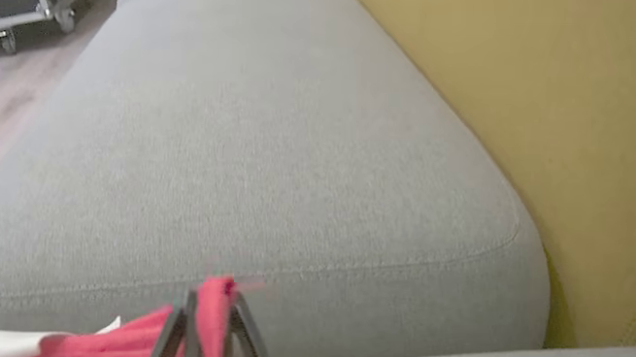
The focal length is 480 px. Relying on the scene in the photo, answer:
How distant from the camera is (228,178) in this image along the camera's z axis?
434 millimetres

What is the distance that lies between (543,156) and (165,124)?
355mm

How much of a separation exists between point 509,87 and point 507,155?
0.064m

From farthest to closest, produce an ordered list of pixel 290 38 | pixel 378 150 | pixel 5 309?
pixel 290 38 > pixel 378 150 > pixel 5 309

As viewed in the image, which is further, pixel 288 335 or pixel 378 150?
pixel 378 150

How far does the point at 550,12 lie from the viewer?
46.8 centimetres

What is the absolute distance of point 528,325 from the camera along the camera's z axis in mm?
416

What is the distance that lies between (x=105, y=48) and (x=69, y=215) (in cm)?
51.8

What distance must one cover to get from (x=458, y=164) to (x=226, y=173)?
0.677 feet

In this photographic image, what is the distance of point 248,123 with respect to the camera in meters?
0.514

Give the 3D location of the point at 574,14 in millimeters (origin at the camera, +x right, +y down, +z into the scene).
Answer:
(189, -121, 437)

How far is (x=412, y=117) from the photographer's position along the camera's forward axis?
54.2 centimetres

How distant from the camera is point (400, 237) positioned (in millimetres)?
393

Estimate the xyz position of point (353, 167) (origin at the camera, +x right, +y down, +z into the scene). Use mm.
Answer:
(30, -9, 451)

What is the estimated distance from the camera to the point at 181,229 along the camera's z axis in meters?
0.385

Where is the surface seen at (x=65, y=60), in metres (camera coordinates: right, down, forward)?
(-1.069, -0.521, 1.981)

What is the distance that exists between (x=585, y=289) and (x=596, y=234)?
47 millimetres

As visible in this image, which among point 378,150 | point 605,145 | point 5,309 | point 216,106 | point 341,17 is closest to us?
point 5,309

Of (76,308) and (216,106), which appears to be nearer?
(76,308)

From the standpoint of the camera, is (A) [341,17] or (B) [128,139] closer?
(B) [128,139]

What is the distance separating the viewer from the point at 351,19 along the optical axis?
0.865 m

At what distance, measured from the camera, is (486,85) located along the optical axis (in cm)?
57.1

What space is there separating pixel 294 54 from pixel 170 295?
43.0cm
